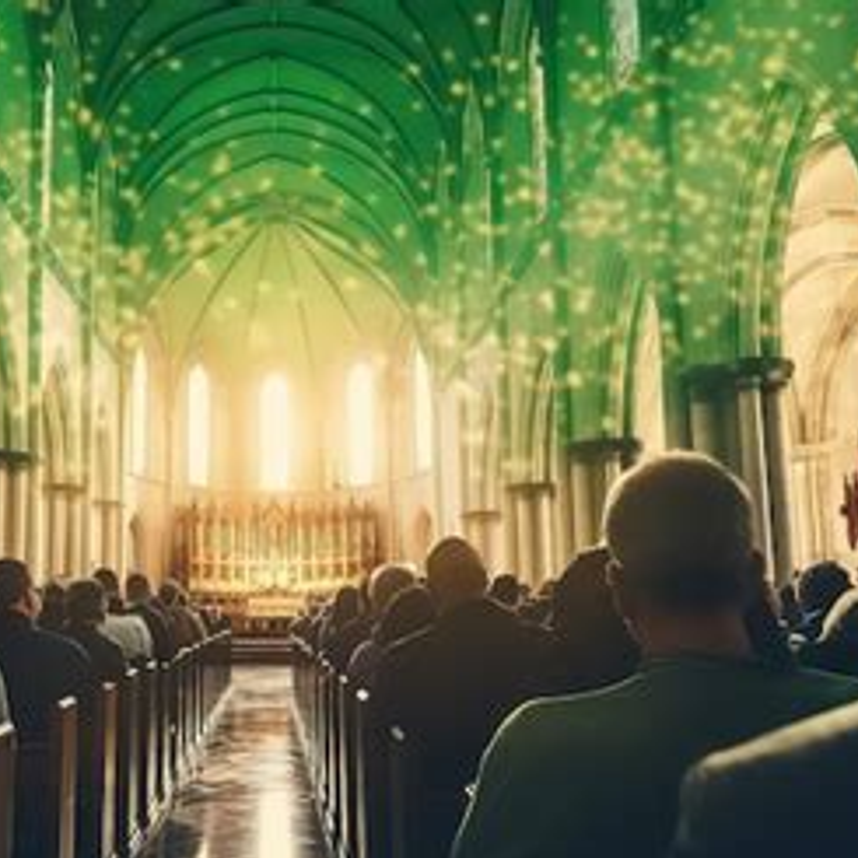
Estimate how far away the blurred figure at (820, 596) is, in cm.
535.2
